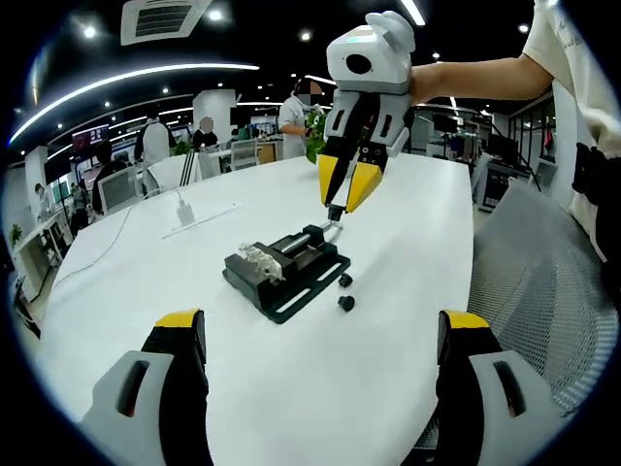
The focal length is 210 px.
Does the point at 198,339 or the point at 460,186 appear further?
the point at 460,186

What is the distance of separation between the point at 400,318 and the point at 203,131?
4448 millimetres

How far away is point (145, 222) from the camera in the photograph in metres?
0.490

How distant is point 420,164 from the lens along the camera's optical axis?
120.0 centimetres

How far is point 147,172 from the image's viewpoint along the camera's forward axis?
778 mm

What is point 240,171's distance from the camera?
109.7cm

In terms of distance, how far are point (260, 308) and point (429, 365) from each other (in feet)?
0.640

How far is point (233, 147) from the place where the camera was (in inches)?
111.21

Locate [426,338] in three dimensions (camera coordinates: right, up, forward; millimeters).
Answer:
(116, -120, 174)

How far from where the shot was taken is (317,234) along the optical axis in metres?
0.312

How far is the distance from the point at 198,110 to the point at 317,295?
6.136m

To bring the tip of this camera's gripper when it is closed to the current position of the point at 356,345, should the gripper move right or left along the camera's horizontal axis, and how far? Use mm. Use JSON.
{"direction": "right", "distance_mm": 35}

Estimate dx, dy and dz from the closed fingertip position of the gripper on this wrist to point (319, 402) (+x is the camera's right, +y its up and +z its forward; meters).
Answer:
(-0.002, -0.089, 0.010)

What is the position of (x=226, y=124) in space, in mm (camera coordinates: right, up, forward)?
(-2454, 2731, 4653)

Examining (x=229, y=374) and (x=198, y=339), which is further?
(x=229, y=374)

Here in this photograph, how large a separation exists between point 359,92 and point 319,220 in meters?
0.303

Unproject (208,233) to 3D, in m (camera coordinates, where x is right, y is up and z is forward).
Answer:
(-0.246, -0.016, 0.415)

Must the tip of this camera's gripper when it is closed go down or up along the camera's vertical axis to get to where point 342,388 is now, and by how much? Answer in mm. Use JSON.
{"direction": "down", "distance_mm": 83}

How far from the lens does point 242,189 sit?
727mm

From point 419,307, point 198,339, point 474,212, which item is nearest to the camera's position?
point 198,339

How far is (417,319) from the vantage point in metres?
0.199

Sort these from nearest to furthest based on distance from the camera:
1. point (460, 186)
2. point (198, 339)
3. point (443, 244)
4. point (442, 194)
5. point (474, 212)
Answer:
1. point (198, 339)
2. point (443, 244)
3. point (442, 194)
4. point (460, 186)
5. point (474, 212)

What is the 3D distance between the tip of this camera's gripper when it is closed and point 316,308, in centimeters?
12.0

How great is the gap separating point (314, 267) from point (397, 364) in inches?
6.57

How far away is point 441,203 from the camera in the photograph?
0.537m

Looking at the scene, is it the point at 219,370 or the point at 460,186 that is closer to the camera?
the point at 219,370

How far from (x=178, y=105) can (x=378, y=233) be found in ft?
21.913
